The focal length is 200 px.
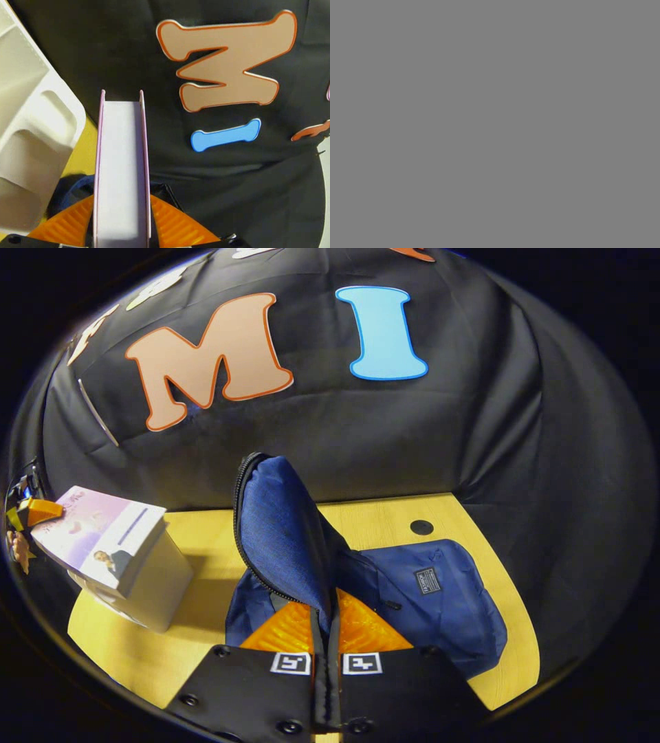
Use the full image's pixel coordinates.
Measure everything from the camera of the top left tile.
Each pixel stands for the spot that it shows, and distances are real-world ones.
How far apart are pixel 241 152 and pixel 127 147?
86.5 centimetres

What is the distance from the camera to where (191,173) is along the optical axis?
1017 mm

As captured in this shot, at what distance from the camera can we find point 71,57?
16.10 inches

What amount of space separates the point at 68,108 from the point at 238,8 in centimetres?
37.3

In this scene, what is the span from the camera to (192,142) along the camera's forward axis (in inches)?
29.64

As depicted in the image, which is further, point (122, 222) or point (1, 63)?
point (1, 63)

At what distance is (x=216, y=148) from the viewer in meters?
0.813

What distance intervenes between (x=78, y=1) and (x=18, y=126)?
0.312 m

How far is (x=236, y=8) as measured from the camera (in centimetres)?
30.1

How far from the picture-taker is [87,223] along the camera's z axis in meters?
0.089

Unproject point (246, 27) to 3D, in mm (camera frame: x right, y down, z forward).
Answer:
(182, -218, 332)

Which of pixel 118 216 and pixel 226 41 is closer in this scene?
pixel 118 216

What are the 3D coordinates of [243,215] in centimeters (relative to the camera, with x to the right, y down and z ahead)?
(52.2, 64.1, 102.4)

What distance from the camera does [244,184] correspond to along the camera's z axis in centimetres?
108.7

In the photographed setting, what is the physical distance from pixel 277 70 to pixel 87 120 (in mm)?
624

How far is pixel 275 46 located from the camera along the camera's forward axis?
375 mm

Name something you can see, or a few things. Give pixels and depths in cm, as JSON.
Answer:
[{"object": "book", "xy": [122, 183], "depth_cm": 11.1}]

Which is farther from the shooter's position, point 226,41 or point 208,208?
point 208,208
